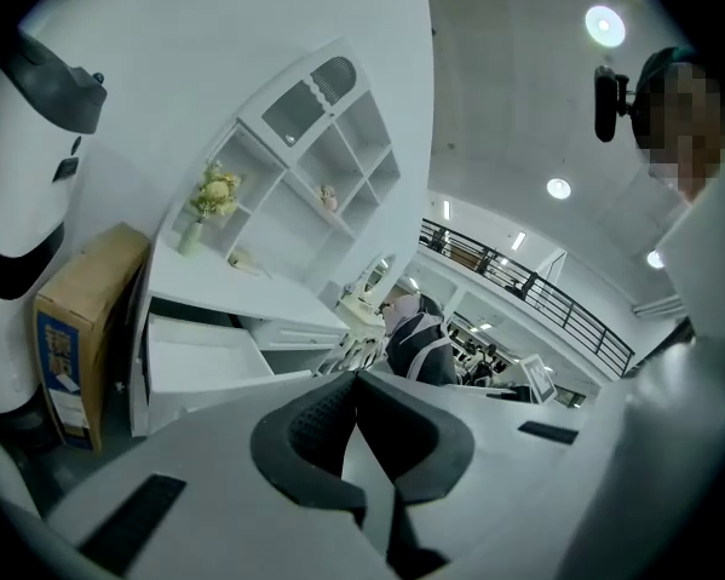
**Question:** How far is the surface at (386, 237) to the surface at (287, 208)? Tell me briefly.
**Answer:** roughly 1.36 m

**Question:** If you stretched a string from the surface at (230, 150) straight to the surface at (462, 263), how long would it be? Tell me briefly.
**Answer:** Around 5.41 m.

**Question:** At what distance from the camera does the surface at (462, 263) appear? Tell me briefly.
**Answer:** I'd say 4.77 m.

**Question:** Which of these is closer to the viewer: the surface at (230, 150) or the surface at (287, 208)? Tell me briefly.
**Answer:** The surface at (230, 150), it seems.

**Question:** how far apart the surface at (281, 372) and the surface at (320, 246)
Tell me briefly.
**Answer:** The distance is about 1.10 m.

